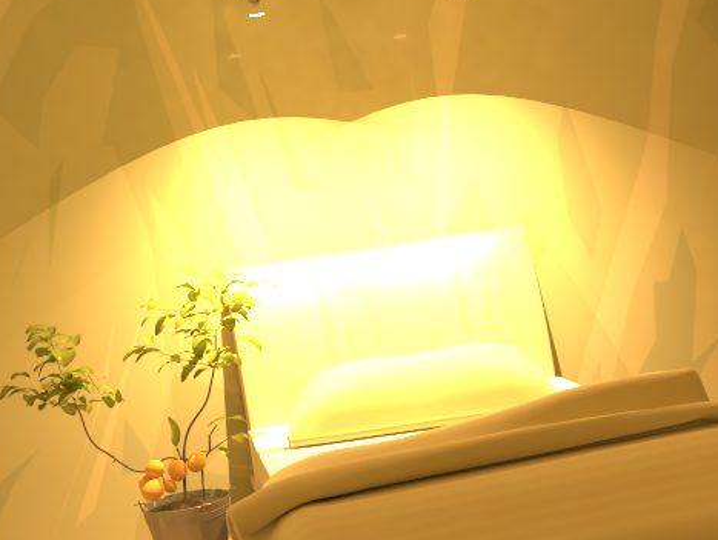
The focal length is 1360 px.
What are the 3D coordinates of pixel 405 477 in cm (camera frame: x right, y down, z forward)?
(10, 46, 303)

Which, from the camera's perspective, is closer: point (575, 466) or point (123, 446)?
point (575, 466)

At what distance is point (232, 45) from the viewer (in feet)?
14.8

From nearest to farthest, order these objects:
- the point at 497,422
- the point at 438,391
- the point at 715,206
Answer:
1. the point at 497,422
2. the point at 438,391
3. the point at 715,206

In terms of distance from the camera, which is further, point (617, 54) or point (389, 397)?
point (617, 54)

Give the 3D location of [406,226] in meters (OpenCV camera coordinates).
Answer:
(0.16, -0.15, 4.62)

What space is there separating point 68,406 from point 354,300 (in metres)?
0.98

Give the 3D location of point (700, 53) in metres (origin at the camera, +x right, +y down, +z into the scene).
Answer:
(1.21, -0.77, 4.76)

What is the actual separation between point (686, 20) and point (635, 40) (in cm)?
20

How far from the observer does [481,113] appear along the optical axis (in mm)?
4649

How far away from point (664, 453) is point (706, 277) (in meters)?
1.97

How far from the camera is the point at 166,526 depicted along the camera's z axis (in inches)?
156

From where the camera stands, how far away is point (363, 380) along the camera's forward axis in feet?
13.1

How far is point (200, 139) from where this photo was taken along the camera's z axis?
14.8 ft

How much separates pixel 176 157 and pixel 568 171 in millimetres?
1335

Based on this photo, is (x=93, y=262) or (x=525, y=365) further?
(x=93, y=262)

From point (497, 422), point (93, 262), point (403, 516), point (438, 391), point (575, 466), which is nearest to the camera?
point (403, 516)

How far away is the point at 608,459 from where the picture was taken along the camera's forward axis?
9.78ft

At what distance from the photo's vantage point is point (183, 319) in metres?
4.08

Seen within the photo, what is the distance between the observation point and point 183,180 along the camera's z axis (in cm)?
451

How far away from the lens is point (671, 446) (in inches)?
118

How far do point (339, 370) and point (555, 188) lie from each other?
1080 millimetres

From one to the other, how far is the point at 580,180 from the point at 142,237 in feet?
4.93
